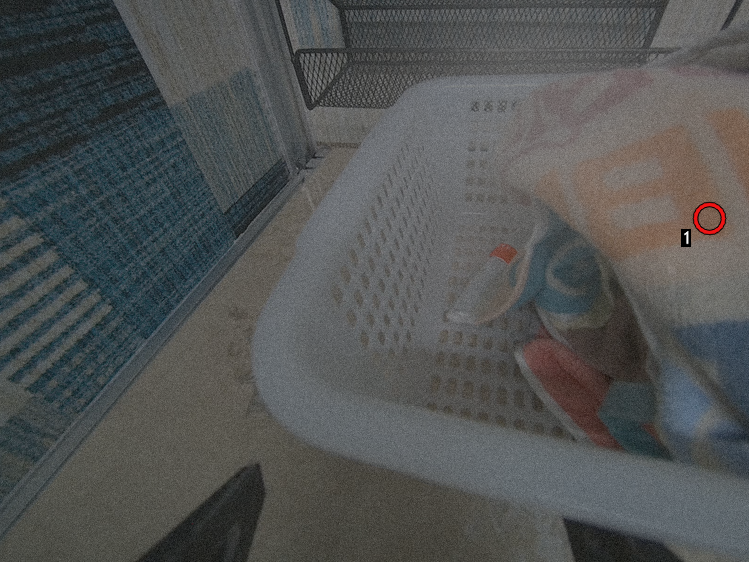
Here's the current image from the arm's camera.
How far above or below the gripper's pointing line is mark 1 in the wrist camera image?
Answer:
Offset is 63 millimeters up.
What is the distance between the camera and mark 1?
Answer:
I'd say 79 millimeters.
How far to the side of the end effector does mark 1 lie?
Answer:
Best guess: 76 millimeters to the right.
